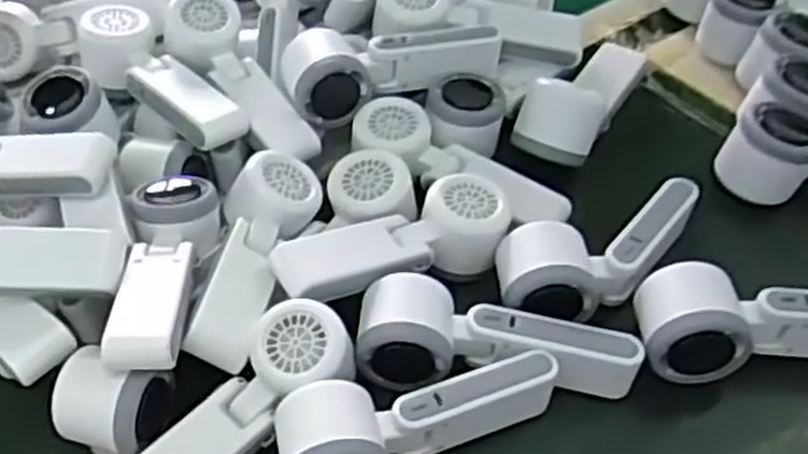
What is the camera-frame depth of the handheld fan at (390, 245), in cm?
56.2
